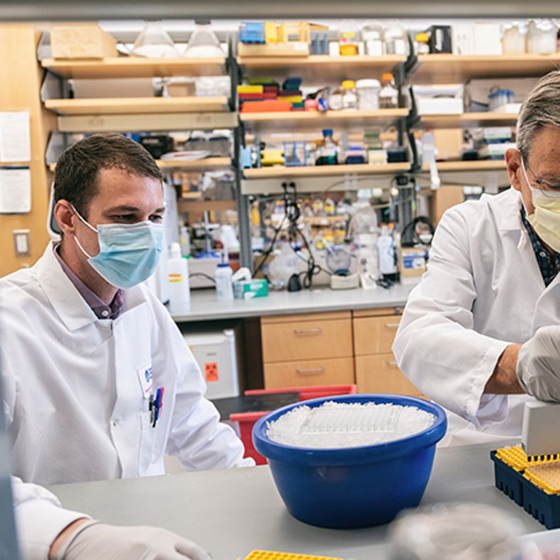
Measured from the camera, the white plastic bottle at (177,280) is 9.2 ft away.
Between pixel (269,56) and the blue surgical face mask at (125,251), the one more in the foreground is the blue surgical face mask at (125,251).
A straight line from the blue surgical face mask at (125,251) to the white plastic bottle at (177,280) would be 4.1 ft long.
